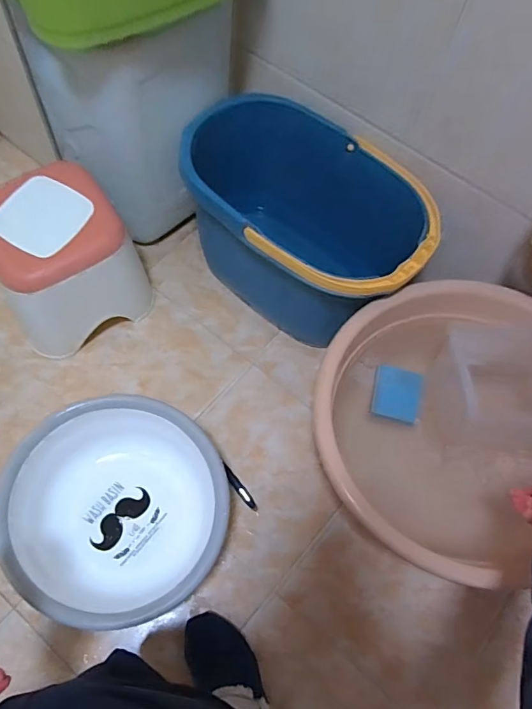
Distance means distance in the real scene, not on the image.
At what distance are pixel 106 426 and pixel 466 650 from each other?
64.6 centimetres

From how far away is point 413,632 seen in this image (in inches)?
27.83

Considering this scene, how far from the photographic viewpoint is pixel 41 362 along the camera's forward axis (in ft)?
2.825

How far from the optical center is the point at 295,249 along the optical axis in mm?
1018

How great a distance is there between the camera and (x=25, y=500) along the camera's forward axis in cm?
67.3

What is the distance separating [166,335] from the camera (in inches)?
36.31

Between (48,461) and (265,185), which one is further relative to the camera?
(265,185)

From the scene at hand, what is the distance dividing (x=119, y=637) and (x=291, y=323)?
62.2 centimetres

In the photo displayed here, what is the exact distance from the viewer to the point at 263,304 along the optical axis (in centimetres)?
92.8

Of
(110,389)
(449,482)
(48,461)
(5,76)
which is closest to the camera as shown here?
(48,461)

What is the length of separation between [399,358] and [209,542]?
44.2cm

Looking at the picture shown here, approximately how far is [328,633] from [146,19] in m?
0.914

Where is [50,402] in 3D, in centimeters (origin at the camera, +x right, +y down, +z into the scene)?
(-39.7, 9.3, 81.2)

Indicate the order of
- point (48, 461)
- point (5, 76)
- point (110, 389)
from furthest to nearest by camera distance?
point (5, 76) > point (110, 389) > point (48, 461)

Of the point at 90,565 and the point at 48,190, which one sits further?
the point at 48,190

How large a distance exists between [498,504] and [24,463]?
0.744 m

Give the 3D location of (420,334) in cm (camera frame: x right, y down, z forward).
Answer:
(24.4, -2.0, 81.5)

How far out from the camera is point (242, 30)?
0.875 metres

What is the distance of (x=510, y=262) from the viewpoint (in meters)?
0.846

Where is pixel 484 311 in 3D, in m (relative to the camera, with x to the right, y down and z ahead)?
(0.324, -0.052, 0.776)

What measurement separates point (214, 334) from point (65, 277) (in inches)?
11.45

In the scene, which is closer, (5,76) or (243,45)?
(243,45)

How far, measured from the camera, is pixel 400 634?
0.709m
